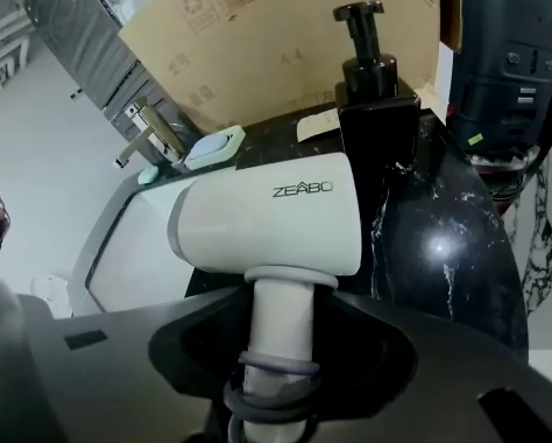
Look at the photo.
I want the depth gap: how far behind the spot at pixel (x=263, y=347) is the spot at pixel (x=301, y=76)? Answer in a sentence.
Taking the spot at pixel (x=263, y=347) as the reference, the spot at pixel (x=301, y=76) is farther away by 0.149 meters.
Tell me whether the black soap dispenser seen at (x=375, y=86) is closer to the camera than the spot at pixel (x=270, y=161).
yes
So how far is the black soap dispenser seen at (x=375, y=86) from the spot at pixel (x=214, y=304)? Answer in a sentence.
Between the black soap dispenser seen at (x=375, y=86) and the spot at pixel (x=214, y=304), the distance is 0.176 meters.
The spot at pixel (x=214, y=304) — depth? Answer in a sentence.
The photo places the spot at pixel (x=214, y=304) at a depth of 0.075 meters.
